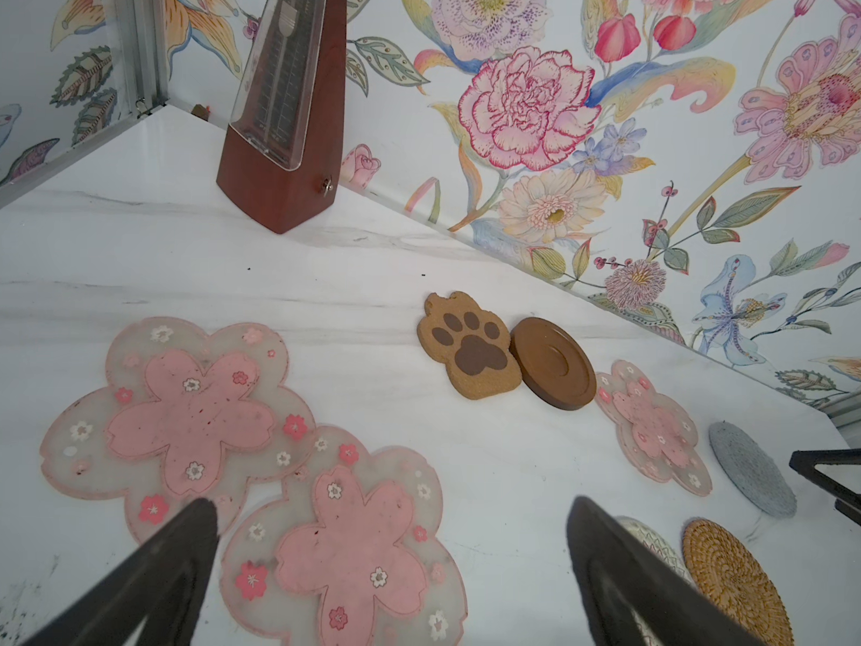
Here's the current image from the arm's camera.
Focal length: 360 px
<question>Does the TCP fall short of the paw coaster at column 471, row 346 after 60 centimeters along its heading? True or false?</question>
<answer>false</answer>
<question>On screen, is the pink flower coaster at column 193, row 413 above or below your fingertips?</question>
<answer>above</answer>
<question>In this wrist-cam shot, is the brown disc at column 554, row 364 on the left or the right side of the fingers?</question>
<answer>right</answer>
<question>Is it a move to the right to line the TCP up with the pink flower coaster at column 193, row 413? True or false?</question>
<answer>false</answer>
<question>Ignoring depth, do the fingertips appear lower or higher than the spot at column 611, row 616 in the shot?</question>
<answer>higher</answer>
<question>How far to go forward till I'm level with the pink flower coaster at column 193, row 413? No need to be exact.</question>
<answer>0.13 meters</answer>
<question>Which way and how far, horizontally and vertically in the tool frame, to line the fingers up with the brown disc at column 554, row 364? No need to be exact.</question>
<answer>right: 0.19 meters, down: 0.14 meters</answer>
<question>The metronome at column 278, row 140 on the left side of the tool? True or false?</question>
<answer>true</answer>
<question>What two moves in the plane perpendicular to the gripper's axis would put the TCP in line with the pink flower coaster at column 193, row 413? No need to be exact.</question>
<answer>left: 0.13 meters, down: 0.08 meters</answer>
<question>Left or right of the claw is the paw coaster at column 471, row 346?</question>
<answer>right</answer>
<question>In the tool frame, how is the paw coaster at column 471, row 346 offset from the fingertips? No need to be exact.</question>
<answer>right: 0.09 meters, down: 0.11 meters, forward: 0.26 meters</answer>
